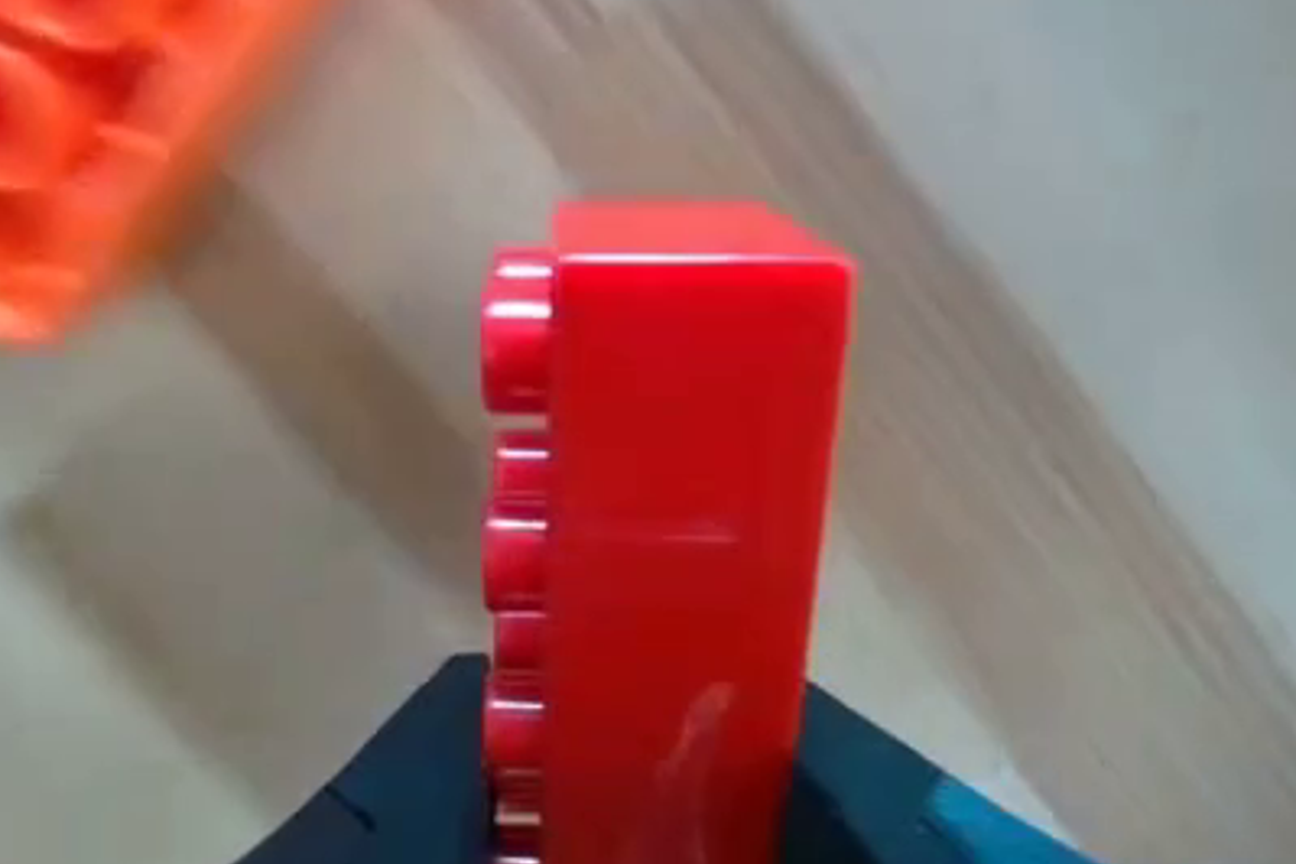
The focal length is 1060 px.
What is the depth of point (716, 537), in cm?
7.3
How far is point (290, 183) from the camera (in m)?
0.12
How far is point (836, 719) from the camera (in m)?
0.09
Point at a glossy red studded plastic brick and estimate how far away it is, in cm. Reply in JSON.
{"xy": [664, 329], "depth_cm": 6.8}
